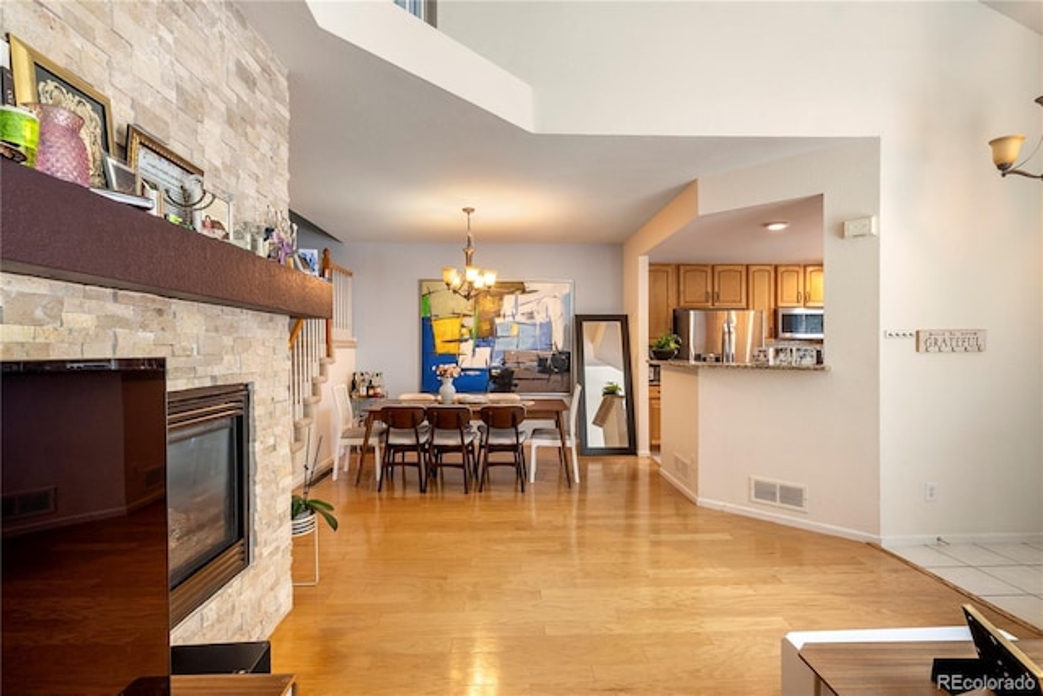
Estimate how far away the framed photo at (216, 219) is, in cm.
179.8
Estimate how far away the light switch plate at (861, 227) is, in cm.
329.1
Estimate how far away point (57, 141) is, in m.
1.04
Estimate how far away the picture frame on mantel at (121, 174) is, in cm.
126.9
